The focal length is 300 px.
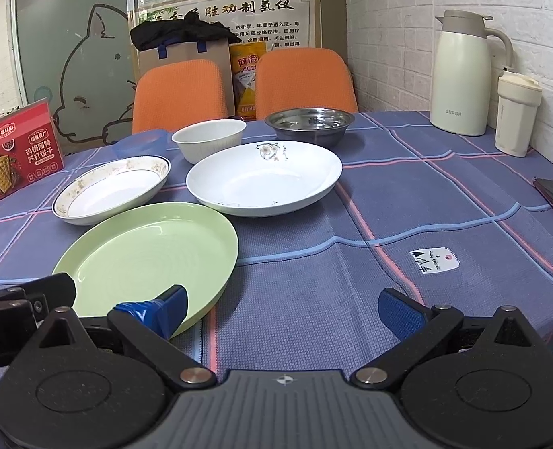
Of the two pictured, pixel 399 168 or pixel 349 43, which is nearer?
pixel 399 168

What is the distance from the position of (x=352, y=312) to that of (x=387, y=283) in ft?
0.132

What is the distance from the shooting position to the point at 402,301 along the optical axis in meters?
0.107

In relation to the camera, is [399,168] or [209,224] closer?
[209,224]

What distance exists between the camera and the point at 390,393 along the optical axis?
0.053 metres

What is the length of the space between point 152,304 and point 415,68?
0.974 m

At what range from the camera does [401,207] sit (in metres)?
0.300

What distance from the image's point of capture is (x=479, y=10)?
0.424m

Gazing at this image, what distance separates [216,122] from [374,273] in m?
0.368

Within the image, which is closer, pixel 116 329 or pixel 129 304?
pixel 116 329

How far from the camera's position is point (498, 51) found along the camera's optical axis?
1.379 feet

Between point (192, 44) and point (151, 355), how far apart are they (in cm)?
135.2

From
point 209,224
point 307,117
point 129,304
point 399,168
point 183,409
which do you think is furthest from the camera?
point 307,117

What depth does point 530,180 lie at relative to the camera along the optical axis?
12.86 inches

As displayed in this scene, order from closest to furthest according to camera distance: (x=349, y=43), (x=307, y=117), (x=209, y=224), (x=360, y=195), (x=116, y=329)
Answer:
1. (x=116, y=329)
2. (x=209, y=224)
3. (x=360, y=195)
4. (x=307, y=117)
5. (x=349, y=43)

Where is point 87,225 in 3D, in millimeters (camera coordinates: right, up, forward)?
(-233, -3, 318)

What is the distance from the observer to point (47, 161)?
487 millimetres

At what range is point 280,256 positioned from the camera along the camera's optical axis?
253 millimetres

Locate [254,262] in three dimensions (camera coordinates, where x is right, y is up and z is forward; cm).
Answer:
(-1.9, -3.2, 25.0)

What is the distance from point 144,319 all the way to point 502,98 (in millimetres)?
582

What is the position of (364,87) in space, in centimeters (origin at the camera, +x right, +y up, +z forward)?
(39.4, 62.0, 121.7)

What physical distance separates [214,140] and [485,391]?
0.396m

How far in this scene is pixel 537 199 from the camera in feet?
0.943
